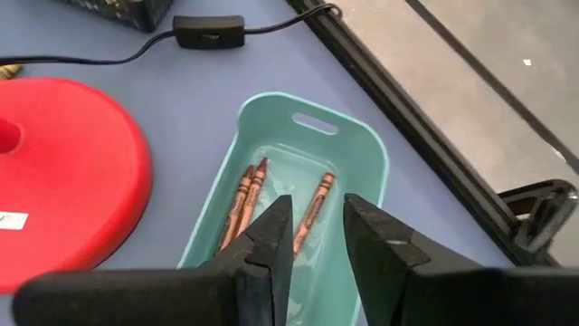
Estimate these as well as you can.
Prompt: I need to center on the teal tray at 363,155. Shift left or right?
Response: From what I can see, right.

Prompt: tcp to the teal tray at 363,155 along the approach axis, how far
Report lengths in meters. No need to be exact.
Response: Roughly 0.10 m ahead of the tips.

